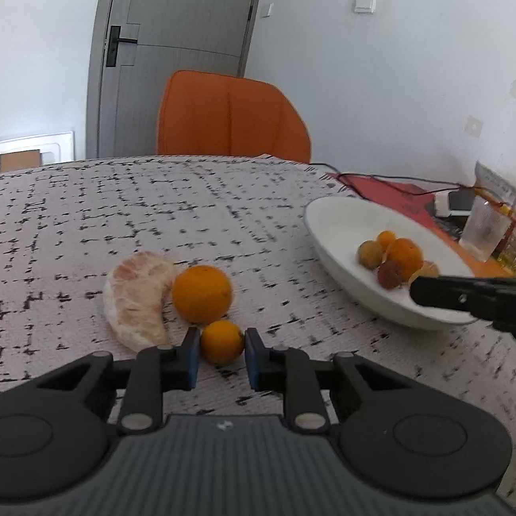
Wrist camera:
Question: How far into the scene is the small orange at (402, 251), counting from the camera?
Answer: Approx. 24.6cm.

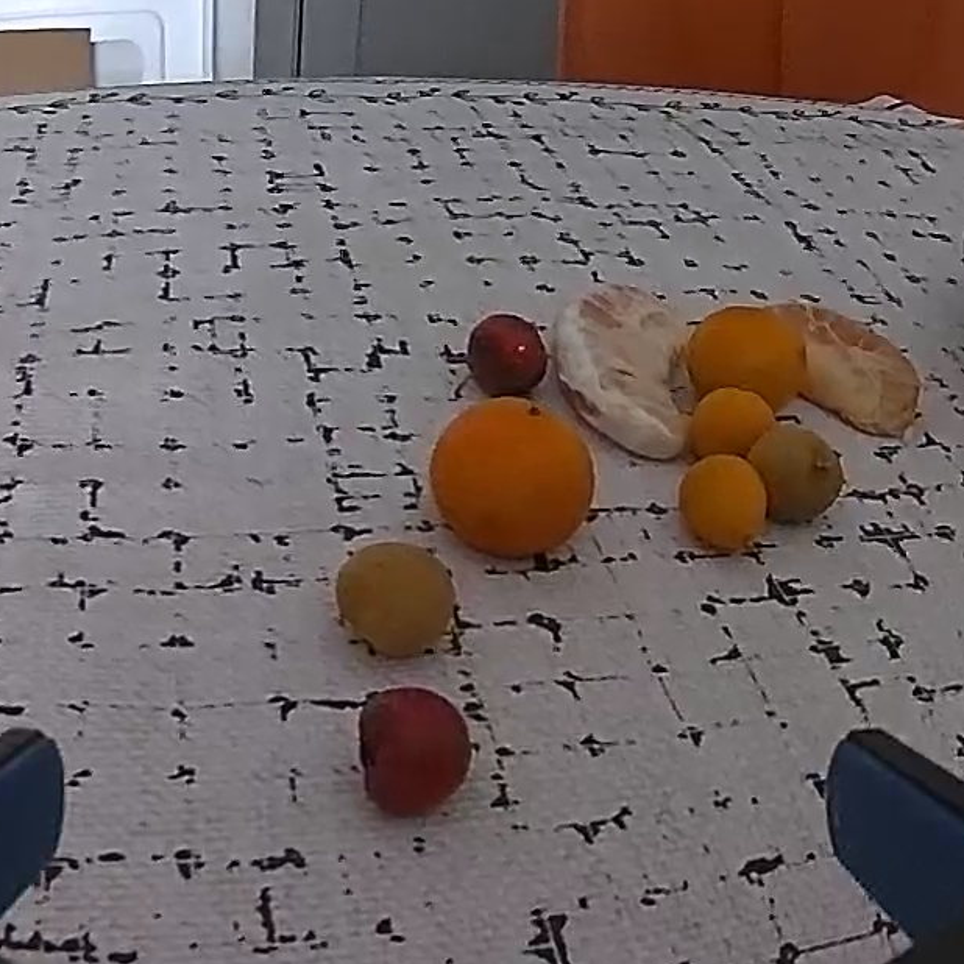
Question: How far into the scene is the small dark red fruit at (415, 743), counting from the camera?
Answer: Approx. 22.2cm.

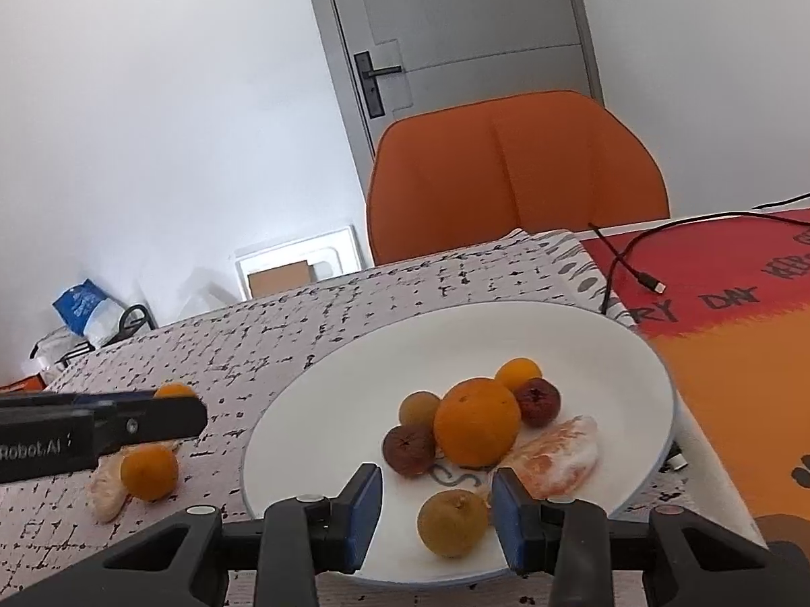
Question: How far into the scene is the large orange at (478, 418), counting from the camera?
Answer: Approx. 22.3cm.

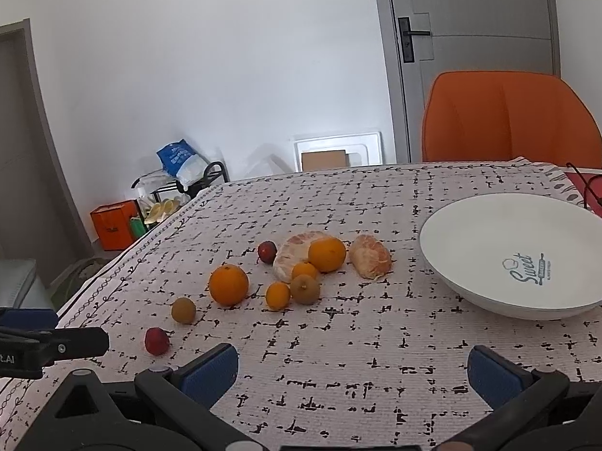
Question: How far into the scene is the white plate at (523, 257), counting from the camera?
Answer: Approx. 33.4cm.

